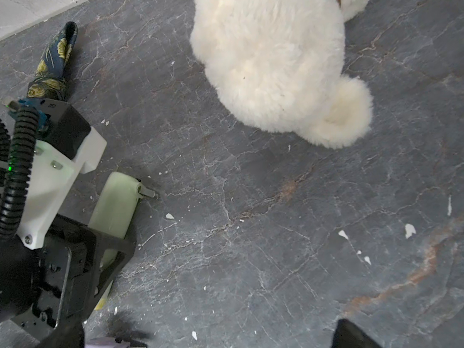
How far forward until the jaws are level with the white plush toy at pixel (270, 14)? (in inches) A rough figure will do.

5 inches

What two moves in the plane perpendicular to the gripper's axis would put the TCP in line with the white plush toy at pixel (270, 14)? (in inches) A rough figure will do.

1 inch to the right, 4 inches up

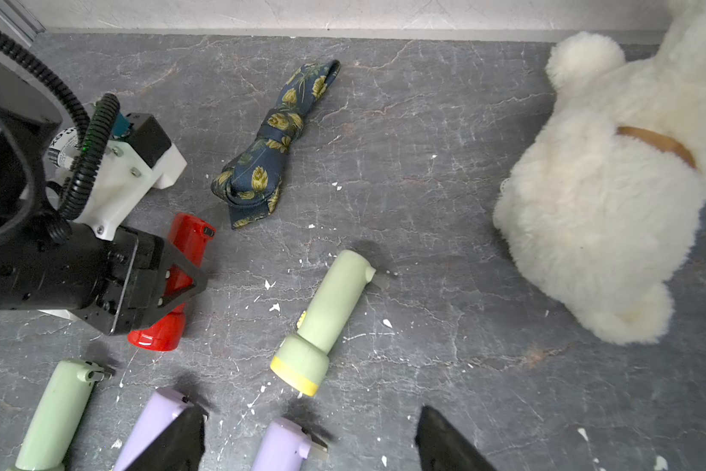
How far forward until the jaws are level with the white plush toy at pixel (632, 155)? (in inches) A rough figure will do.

5 inches

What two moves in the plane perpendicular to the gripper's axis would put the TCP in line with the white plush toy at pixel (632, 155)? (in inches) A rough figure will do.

8 inches to the right, 2 inches up

